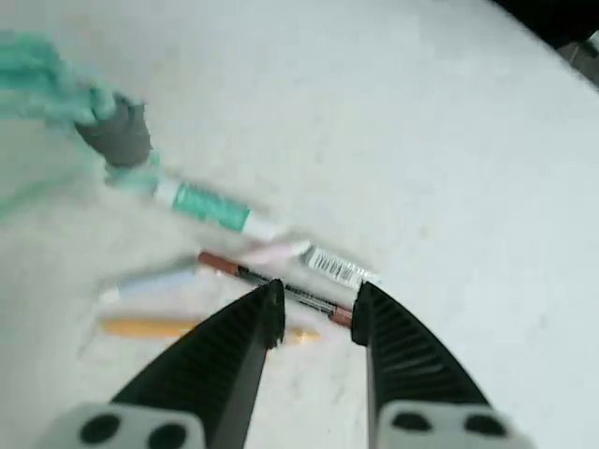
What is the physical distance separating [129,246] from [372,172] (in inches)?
7.19

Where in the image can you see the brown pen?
(262,279)

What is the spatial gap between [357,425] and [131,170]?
0.244 metres

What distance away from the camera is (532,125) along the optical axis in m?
0.356

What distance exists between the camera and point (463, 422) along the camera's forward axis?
74 mm

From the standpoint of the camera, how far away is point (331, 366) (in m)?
0.313

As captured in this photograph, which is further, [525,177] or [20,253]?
[525,177]

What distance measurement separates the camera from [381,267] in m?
0.323

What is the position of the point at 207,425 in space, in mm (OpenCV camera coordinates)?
(-18, 36, 76)

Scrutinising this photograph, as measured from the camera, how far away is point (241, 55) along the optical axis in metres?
0.307

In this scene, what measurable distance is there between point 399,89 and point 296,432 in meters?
0.270

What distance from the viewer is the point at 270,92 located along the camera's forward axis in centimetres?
31.0

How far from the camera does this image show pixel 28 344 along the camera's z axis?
10.47 inches

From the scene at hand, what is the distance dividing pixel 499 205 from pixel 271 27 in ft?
0.744

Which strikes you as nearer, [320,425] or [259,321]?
[259,321]

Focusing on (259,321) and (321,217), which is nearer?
(259,321)

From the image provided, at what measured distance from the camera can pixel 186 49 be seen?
299 mm

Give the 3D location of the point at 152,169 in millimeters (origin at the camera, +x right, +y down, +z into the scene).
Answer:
(-107, -38, 289)

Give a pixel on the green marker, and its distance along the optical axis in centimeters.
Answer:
(201, 205), 28.5 centimeters
